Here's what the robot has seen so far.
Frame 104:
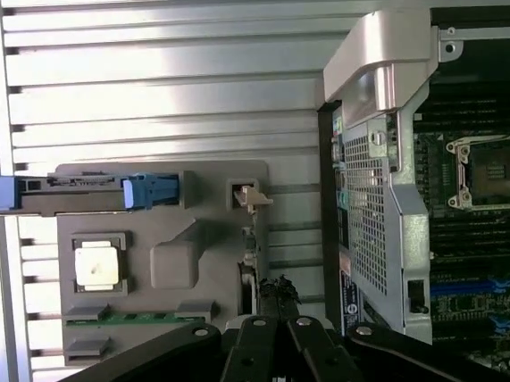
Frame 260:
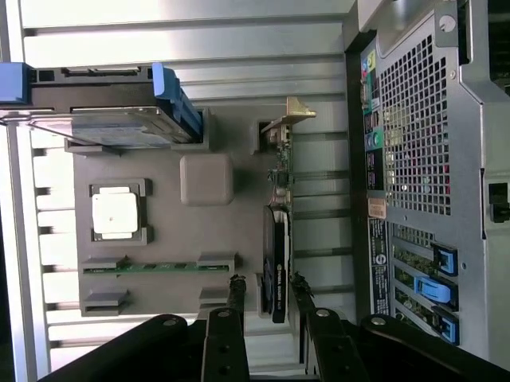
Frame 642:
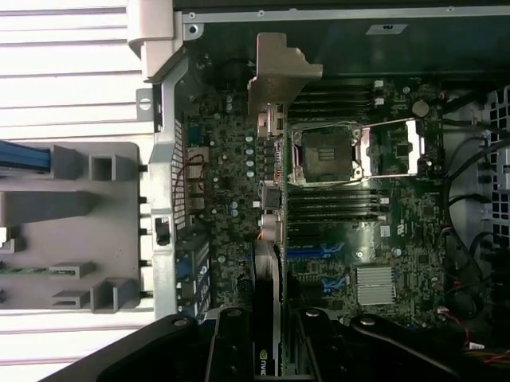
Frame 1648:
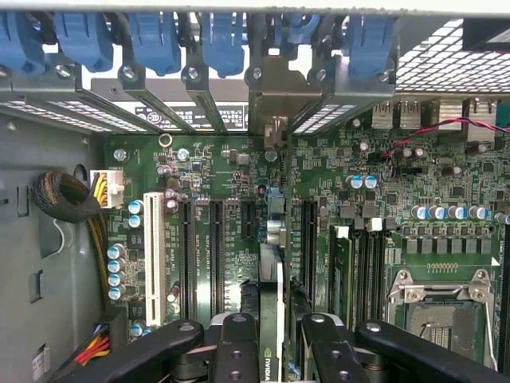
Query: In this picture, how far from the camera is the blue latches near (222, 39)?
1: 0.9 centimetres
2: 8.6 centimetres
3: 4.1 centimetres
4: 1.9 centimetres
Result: 2
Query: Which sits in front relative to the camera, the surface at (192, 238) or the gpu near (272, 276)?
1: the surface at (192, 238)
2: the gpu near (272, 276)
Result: 2
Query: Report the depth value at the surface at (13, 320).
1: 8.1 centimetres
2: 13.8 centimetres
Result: 2
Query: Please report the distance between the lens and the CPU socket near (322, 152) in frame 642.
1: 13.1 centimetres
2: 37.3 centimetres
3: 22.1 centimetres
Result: 2
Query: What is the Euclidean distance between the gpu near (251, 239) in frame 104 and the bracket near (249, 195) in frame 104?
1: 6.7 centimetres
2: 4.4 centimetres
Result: 1
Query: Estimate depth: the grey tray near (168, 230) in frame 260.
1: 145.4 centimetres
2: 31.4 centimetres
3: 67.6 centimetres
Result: 2
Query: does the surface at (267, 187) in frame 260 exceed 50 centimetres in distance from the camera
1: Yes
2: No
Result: 2
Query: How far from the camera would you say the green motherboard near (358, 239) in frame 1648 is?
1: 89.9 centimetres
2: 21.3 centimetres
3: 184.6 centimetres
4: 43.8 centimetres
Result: 2
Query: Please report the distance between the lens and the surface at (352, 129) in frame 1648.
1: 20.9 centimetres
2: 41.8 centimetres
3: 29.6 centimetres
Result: 1
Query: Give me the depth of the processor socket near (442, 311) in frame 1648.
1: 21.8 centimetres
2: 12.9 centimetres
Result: 1
